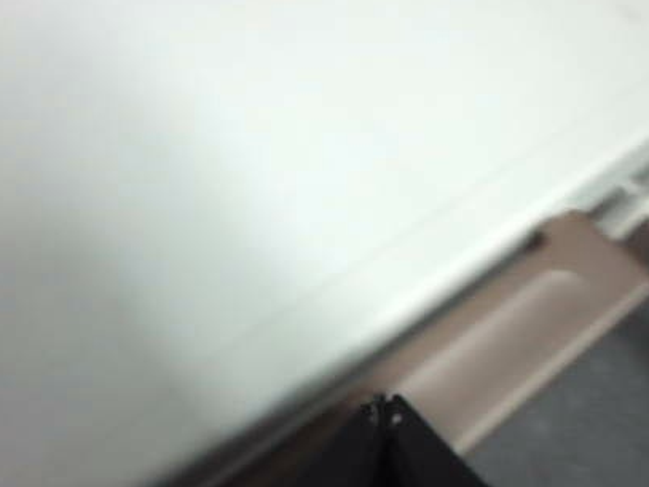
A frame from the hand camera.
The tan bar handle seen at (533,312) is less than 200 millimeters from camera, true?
yes
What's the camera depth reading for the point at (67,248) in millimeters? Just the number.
141
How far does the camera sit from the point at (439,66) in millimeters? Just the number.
175
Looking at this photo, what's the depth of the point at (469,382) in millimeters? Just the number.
145
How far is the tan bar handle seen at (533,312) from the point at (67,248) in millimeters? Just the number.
96
